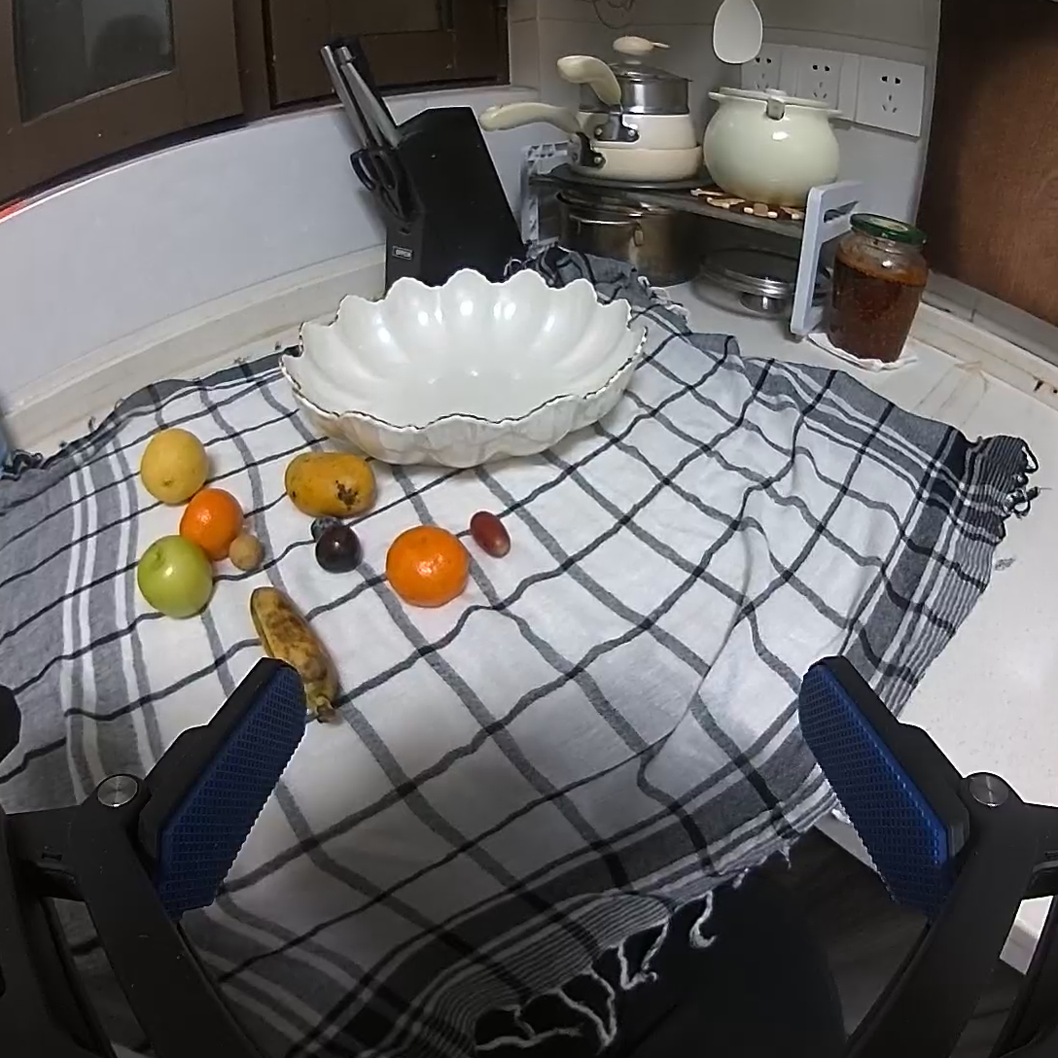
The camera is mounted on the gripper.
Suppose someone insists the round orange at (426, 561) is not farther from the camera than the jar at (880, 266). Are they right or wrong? right
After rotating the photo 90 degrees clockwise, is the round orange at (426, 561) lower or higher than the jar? higher
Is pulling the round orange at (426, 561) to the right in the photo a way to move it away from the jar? no
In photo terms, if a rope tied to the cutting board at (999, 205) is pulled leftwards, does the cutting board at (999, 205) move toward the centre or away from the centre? toward the centre
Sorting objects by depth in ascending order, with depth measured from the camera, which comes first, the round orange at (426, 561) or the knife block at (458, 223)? the round orange
